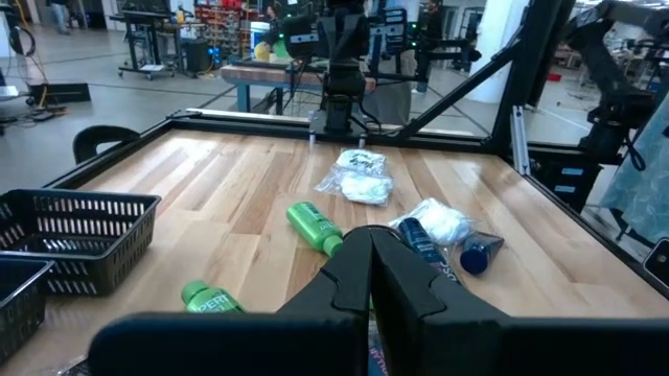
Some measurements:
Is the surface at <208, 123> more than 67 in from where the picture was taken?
no

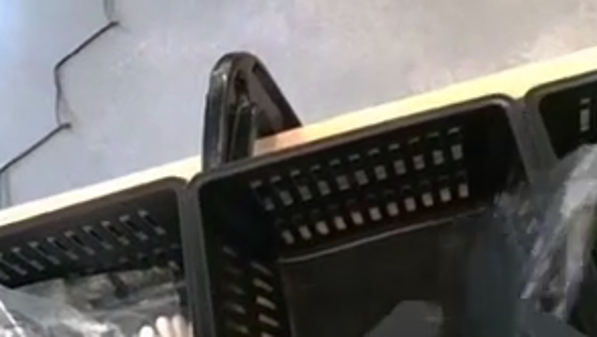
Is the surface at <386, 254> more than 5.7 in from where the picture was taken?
yes

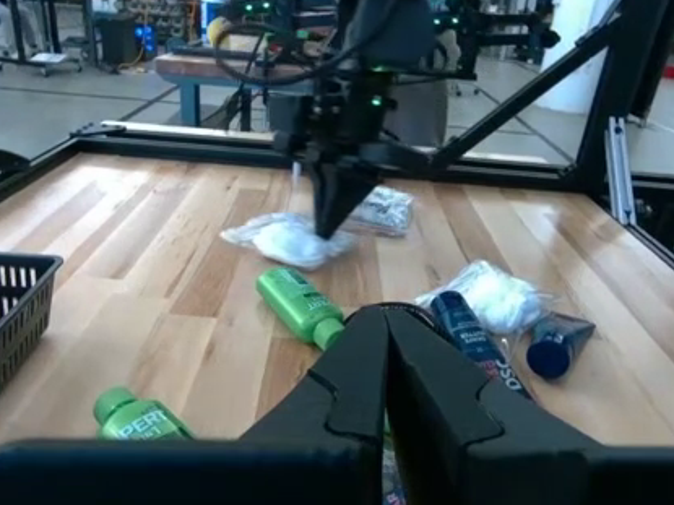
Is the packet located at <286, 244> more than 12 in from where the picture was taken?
yes

